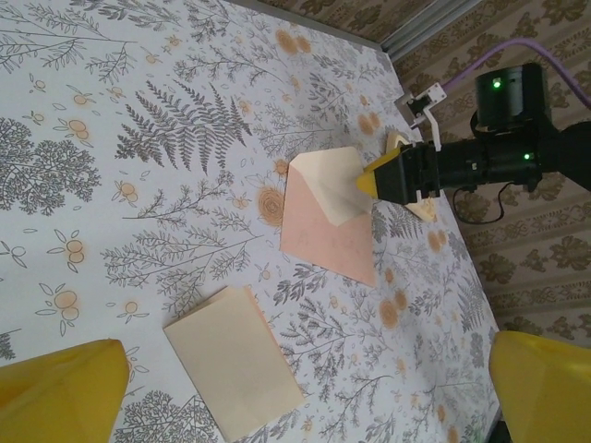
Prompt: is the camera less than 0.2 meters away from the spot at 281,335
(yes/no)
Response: No.

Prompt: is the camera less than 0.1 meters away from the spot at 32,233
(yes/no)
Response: No.

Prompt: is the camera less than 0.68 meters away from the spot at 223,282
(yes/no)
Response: Yes.

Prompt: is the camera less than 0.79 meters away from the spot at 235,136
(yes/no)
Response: Yes.

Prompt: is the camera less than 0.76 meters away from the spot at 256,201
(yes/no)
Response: Yes.

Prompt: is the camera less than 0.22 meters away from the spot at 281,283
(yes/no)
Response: No.

